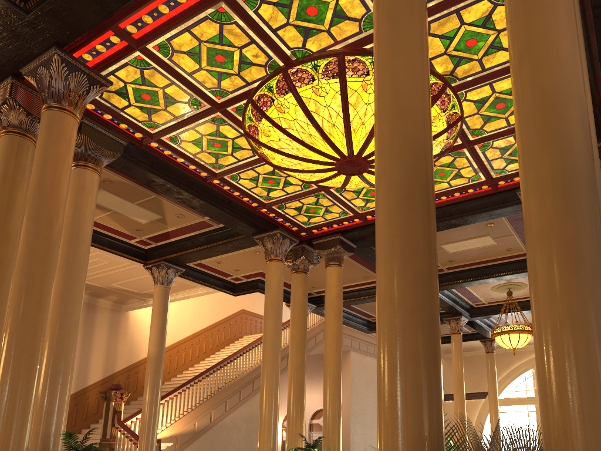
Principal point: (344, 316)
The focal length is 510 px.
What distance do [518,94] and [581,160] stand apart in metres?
0.52

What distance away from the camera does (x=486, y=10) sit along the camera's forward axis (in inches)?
203

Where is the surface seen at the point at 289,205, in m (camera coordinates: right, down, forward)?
(-0.96, -2.03, 9.30)

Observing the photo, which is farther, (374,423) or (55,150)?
(374,423)

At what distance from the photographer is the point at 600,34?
5.10 metres

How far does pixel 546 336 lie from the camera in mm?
2293

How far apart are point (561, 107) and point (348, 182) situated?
17.1 ft

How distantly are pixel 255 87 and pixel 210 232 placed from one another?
468cm

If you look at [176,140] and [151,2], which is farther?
[176,140]

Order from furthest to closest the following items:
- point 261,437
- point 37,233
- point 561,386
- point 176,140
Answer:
point 261,437
point 176,140
point 37,233
point 561,386

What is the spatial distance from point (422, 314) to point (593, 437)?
0.98m

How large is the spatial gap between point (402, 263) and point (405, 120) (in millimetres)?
874

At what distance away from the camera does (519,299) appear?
613 inches

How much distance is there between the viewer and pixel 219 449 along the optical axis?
46.1ft

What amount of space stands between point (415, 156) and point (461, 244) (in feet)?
28.4

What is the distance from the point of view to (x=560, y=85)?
8.21 feet

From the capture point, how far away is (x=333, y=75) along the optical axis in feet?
18.9

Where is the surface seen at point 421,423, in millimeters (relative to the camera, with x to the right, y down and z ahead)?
(405, 530, 2524)

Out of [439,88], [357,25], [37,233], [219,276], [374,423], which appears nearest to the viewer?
[37,233]

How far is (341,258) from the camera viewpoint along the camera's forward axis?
10061 mm

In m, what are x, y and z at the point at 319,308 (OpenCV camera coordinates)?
(-0.63, -0.24, 15.24)

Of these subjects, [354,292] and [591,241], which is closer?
[591,241]

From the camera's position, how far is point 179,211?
958cm
